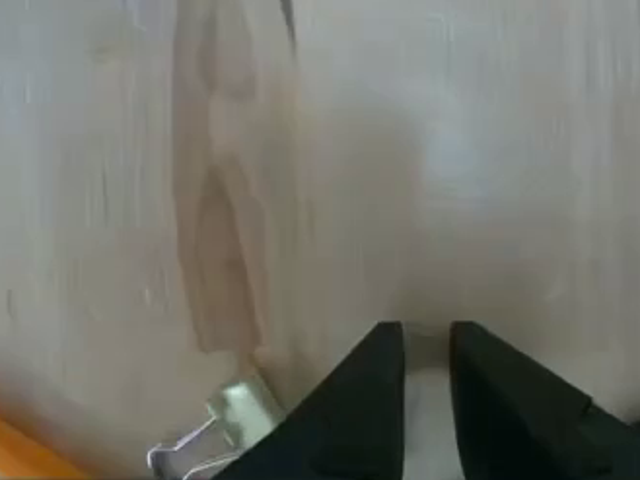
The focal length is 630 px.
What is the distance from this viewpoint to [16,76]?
0.10 m

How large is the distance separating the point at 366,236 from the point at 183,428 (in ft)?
0.15

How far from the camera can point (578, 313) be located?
10.5 cm

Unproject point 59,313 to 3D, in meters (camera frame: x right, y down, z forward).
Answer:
(-0.042, 0.012, 0.105)

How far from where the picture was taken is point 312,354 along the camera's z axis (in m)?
0.11

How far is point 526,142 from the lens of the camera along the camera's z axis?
0.331 feet

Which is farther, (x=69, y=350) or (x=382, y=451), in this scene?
(x=69, y=350)

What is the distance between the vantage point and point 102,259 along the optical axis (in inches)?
4.09

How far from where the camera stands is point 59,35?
9.9 centimetres

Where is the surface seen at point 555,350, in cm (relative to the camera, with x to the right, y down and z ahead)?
(4.1, 1.9, 10.6)

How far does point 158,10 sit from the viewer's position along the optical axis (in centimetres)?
9.9

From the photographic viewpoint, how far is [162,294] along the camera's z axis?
0.343 feet

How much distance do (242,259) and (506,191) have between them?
0.04m

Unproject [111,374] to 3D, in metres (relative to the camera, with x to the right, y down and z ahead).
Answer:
(-0.034, 0.022, 0.107)

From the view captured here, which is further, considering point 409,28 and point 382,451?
point 409,28

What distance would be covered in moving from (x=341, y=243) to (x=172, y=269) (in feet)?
0.09

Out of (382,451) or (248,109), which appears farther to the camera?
(248,109)

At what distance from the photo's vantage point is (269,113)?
101 mm

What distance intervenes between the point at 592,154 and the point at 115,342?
84mm
